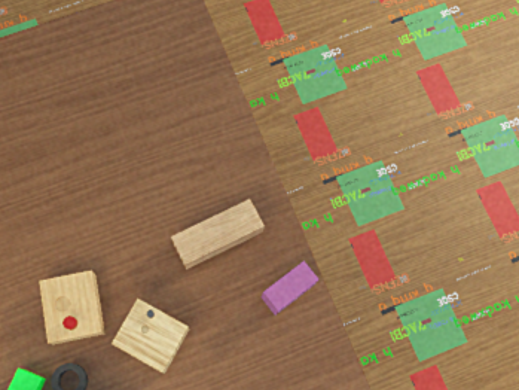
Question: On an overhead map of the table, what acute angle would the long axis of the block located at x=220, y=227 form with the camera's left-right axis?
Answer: 27°

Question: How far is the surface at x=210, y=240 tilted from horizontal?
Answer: 1°

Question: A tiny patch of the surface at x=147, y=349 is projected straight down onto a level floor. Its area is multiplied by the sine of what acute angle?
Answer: 90°

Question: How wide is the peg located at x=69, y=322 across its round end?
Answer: 2 cm

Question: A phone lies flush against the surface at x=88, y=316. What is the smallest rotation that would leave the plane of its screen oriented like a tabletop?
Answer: 0°

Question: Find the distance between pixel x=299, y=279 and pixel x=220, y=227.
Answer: 14 cm

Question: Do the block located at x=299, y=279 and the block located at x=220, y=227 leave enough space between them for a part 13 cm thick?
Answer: no

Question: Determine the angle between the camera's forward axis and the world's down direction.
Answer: 17°

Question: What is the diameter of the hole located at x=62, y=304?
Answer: 2 cm

